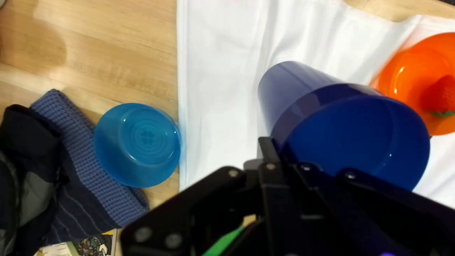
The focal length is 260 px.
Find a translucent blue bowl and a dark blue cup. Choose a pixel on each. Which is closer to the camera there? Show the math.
Translucent blue bowl: at (136, 131), depth ≈ 39.1 cm
Dark blue cup: at (340, 127), depth ≈ 19.3 cm
Depths: 19.3 < 39.1
Closer to the camera: dark blue cup
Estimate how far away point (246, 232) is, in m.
0.09
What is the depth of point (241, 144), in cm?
38.5
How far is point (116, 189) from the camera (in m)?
0.37
